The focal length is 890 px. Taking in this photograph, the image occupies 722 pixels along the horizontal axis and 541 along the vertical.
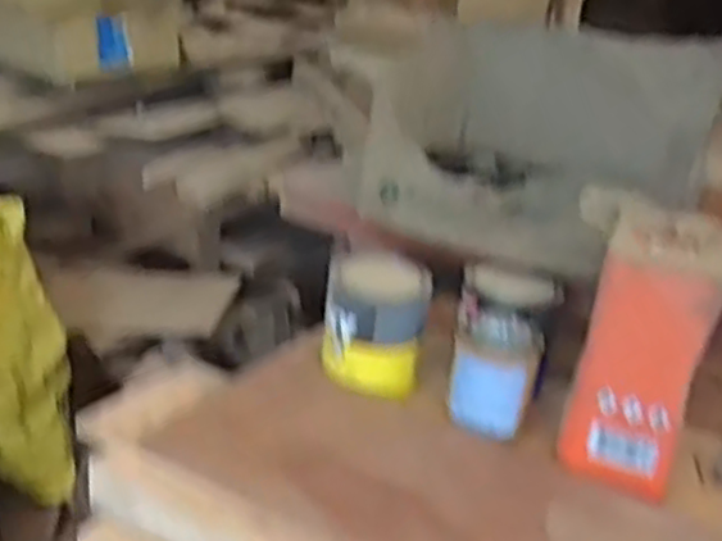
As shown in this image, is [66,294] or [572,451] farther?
[66,294]

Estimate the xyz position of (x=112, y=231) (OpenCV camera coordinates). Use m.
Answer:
(-0.699, -0.110, 2.494)

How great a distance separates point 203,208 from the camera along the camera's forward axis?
2127mm

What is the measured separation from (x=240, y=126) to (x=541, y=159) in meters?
1.178

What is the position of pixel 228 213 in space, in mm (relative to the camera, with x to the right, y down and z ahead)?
(-346, -150, 2327)

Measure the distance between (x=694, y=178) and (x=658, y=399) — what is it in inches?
20.09

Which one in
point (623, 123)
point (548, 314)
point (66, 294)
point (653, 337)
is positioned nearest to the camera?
point (653, 337)

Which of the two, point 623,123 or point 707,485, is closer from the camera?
point 707,485

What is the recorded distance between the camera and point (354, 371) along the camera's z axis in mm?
915

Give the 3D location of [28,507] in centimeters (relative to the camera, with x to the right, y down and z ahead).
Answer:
(-70.6, 50.3, 188.7)

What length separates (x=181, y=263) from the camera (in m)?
2.388

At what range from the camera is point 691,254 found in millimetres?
783

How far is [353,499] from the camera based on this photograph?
71.9cm

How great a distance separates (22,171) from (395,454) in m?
1.977

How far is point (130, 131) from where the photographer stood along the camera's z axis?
2.152 m

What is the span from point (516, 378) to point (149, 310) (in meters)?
1.636

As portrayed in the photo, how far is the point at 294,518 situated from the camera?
716 millimetres

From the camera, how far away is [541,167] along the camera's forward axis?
1.250 meters

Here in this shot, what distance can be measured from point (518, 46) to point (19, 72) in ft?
4.532

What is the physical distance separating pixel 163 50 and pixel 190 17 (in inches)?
22.94

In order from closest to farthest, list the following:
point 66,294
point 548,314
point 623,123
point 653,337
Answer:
point 653,337, point 548,314, point 623,123, point 66,294

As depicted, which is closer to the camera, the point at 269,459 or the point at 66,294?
the point at 269,459

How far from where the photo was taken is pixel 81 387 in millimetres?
2039
